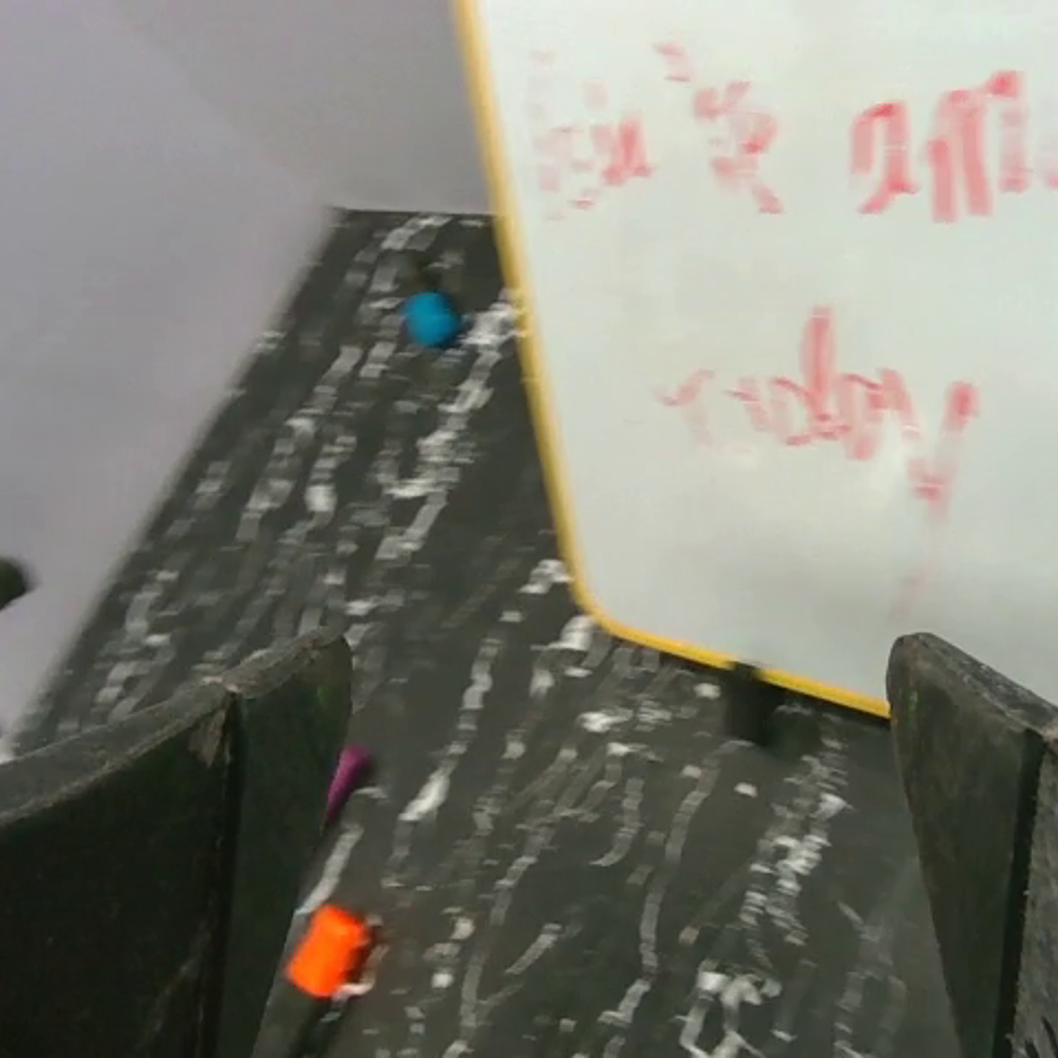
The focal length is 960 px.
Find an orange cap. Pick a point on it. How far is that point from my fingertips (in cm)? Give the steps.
Where the fingertips would meet: at (614, 652), depth: about 14.9 cm
Orange cap: at (336, 942), depth: about 44.1 cm
Forward = object depth - fingertip depth = 44.1 - 14.9 = 29.2 cm
Right of the fingertips: about -14.4 cm
Down from the fingertips: about 16.9 cm
Straight-line distance = sqrt(forward^2 + right^2 + down^2) = sqrt(29.2^2 + (-14.4)^2 + 16.9^2) = 36.7 cm
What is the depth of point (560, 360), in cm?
37.8
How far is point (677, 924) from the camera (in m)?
0.382
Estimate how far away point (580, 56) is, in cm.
31.1
